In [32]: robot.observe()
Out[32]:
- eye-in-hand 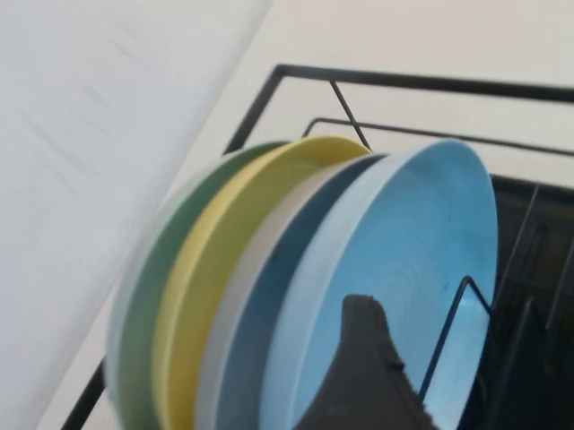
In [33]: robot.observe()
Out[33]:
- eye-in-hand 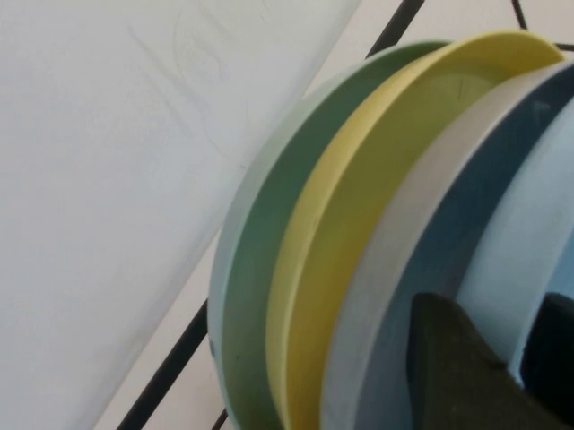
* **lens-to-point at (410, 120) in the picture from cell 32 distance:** 44.8 centimetres.
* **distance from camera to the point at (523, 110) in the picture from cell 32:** 40.0 centimetres.
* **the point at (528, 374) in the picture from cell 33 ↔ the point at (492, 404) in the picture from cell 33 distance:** 4.1 centimetres.
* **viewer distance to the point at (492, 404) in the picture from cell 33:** 6.9 centimetres.
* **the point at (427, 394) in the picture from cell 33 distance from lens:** 7.3 centimetres.
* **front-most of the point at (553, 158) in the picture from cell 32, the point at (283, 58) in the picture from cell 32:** The point at (553, 158) in the picture from cell 32.
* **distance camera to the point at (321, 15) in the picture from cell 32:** 56.6 centimetres.
